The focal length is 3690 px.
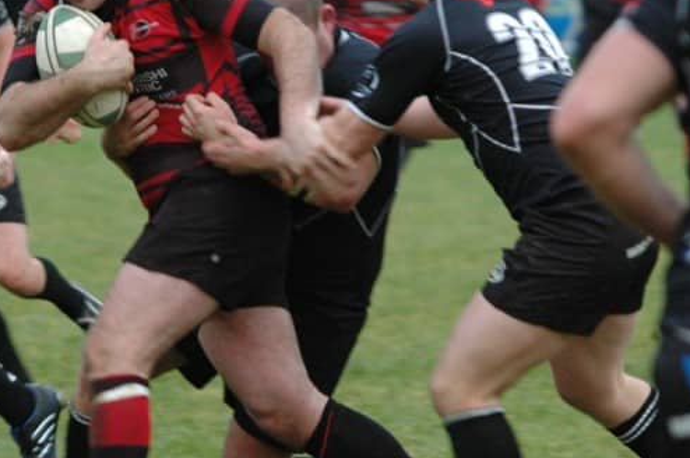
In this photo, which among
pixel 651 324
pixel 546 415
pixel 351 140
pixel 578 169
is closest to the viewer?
pixel 578 169

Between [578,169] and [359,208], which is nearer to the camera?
[578,169]

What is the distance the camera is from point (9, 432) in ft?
48.7

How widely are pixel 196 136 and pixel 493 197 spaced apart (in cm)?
2021

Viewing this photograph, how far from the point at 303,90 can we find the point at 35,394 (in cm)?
358

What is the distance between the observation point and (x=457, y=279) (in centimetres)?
2216

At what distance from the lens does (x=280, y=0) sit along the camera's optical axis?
10.9 meters

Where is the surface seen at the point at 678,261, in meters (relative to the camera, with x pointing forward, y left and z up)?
(6.26, -0.56, -0.06)

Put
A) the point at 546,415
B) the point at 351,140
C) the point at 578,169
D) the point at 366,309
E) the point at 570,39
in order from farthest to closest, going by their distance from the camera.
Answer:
the point at 570,39 > the point at 546,415 > the point at 366,309 > the point at 351,140 > the point at 578,169

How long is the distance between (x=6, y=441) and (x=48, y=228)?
11.9m

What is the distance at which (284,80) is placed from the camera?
393 inches

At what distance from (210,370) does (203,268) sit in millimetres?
1291

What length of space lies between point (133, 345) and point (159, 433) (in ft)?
15.2

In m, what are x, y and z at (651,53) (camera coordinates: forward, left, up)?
(6.07, -0.50, 0.29)

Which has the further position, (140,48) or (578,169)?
(140,48)

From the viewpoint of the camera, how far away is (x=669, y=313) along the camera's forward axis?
245 inches

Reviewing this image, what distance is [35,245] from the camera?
24.7 metres

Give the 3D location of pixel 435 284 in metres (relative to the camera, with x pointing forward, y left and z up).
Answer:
(21.85, -0.53, -0.33)

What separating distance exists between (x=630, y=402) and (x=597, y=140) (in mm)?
4839

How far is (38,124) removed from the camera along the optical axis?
10453mm

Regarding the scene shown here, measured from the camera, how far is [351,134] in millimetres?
9676

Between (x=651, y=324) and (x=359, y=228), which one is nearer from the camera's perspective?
(x=359, y=228)

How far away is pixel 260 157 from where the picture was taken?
9.97 m
